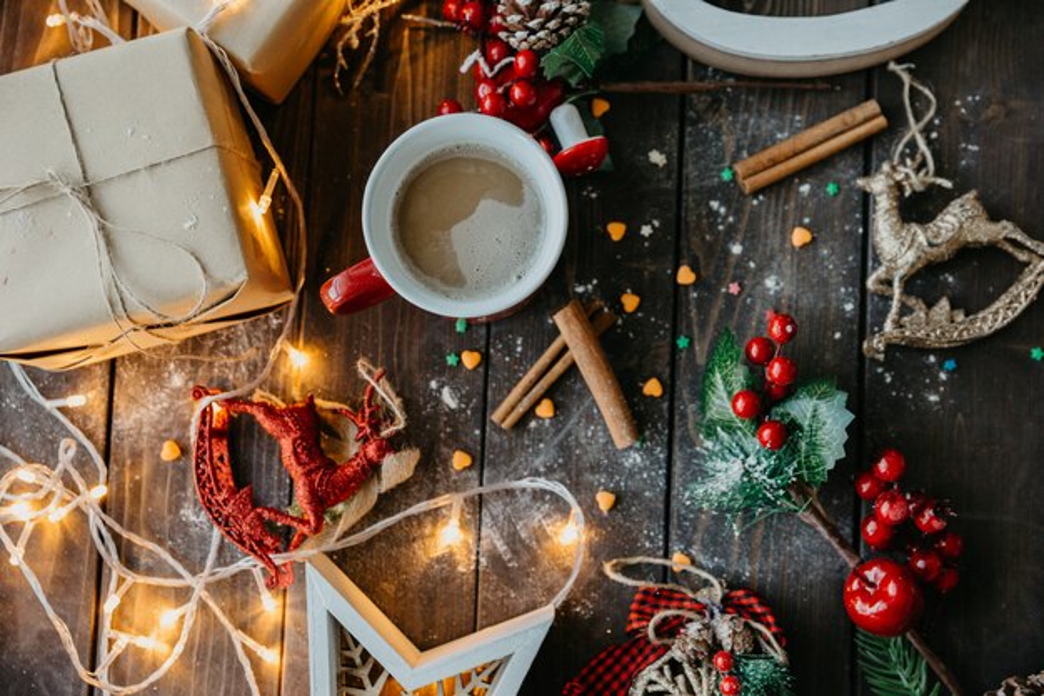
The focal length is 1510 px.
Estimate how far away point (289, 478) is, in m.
0.744
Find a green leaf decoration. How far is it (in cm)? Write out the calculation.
Pixel: (816, 428)
Edges: (816, 381), (816, 486)
Apparent span = 486 - 381 = 105 px
Physical span ~ 4.8 cm
Distance = focal length * physical span / apparent span = 1510 * 4.8 / 105 = 69.0 cm
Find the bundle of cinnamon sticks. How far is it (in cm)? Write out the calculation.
Pixel: (809, 147)
Edges: (737, 181), (883, 114)
Apparent span = sqrt((883 - 737)**2 + (181 - 114)**2) = 161 px
Physical span ~ 7.7 cm
Distance = focal length * physical span / apparent span = 1510 * 7.7 / 161 = 72.2 cm
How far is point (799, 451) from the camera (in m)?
0.688
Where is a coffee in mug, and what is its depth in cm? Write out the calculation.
Pixel: (467, 222)
Edges: (429, 156), (504, 287)
Apparent span = sqrt((504 - 429)**2 + (287 - 156)**2) = 151 px
Physical span ~ 7.0 cm
Distance = focal length * physical span / apparent span = 1510 * 7.0 / 151 = 70.0 cm
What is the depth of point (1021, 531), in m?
0.726
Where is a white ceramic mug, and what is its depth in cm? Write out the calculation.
Pixel: (382, 214)
Edges: (327, 306), (542, 151)
Apparent span = sqrt((542 - 327)**2 + (306 - 151)**2) = 265 px
Physical span ~ 12.1 cm
Distance = focal length * physical span / apparent span = 1510 * 12.1 / 265 = 68.9 cm
